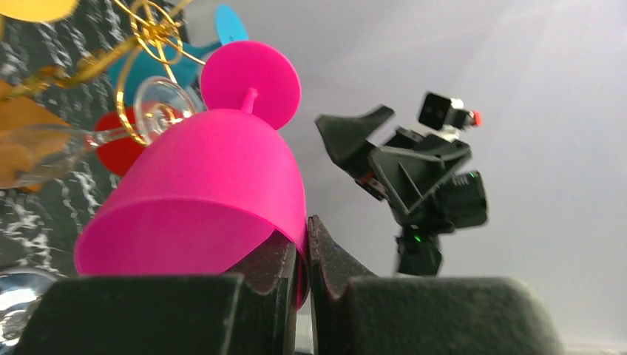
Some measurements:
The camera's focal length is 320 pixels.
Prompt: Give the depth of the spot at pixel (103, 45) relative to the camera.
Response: Roughly 604 mm

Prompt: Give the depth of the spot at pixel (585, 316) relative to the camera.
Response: Roughly 697 mm

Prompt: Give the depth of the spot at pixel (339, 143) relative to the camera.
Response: Roughly 380 mm

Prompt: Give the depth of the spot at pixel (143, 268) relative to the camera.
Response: Roughly 135 mm

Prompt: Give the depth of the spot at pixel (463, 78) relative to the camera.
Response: Roughly 690 mm

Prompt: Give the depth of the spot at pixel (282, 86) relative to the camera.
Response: Roughly 199 mm

